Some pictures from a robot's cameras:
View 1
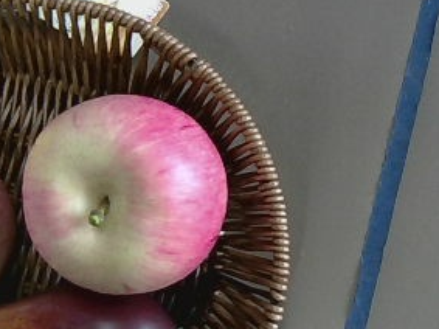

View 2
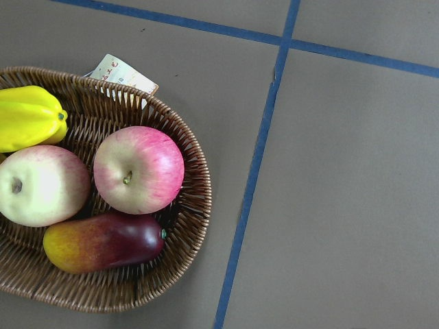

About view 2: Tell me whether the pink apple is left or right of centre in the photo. left
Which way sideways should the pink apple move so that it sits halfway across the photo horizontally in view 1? right
